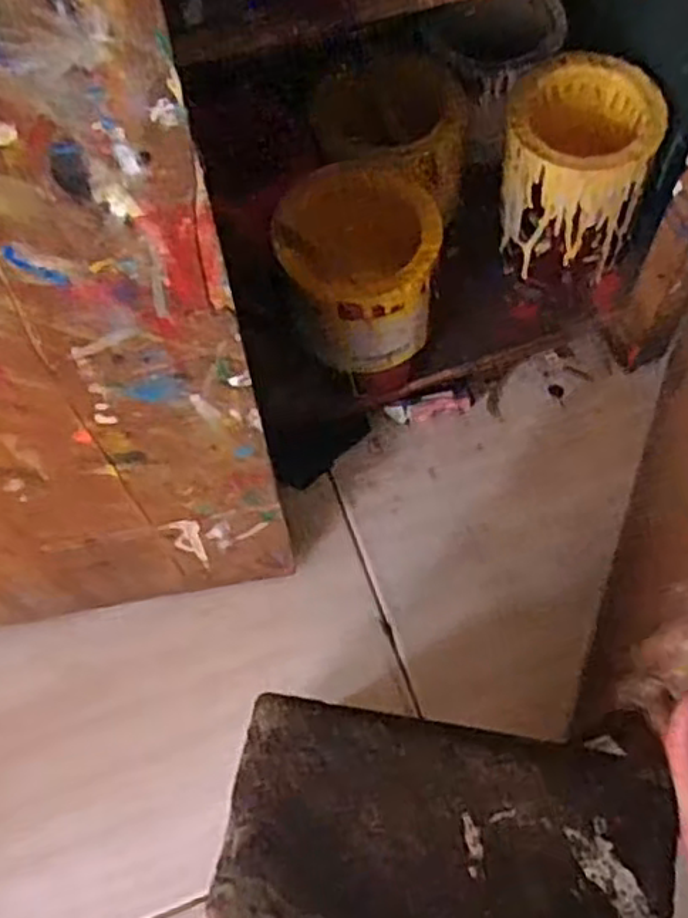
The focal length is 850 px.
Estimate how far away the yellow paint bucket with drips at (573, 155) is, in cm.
63.7
